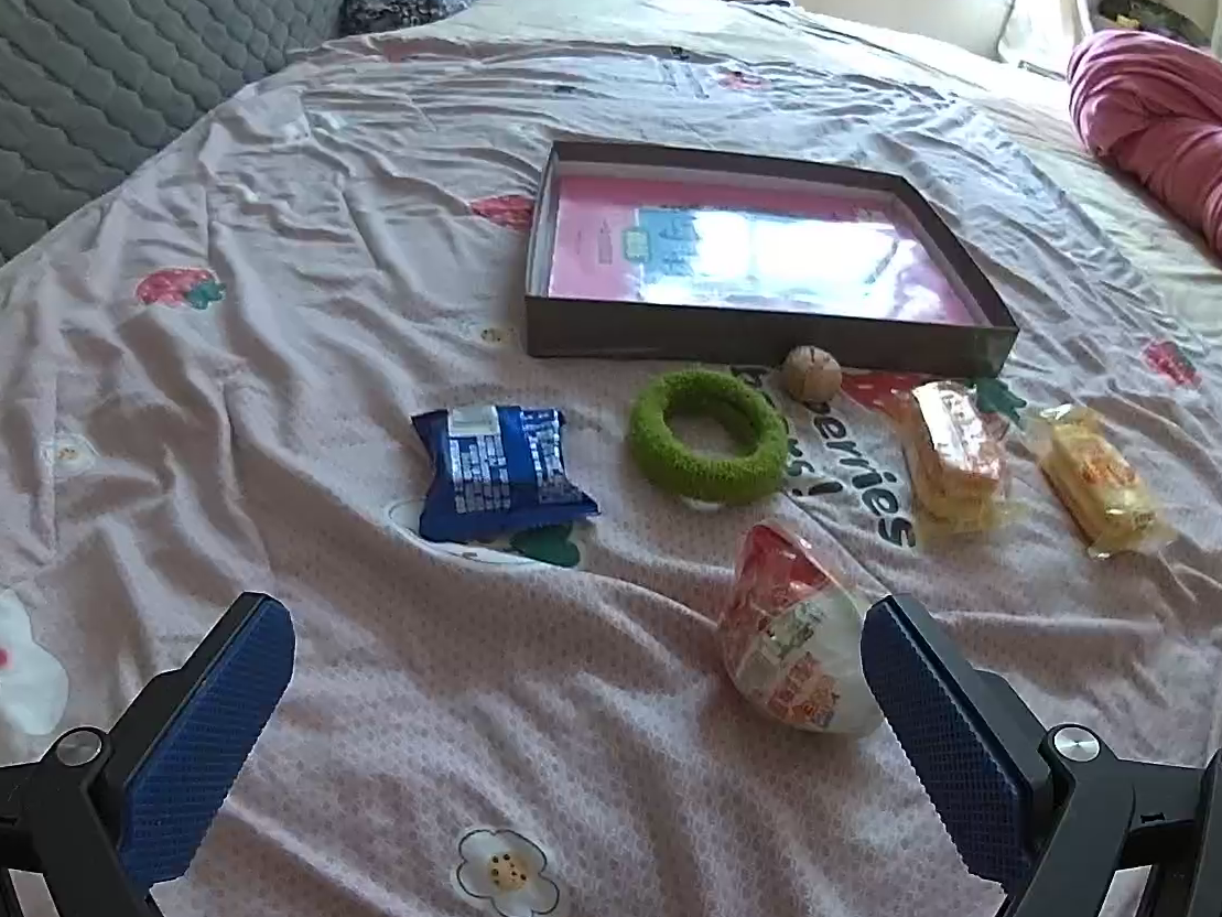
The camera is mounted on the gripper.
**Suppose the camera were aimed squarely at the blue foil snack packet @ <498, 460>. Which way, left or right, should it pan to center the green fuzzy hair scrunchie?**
right

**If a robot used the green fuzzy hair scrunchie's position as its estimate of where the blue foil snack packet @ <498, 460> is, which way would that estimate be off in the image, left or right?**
right

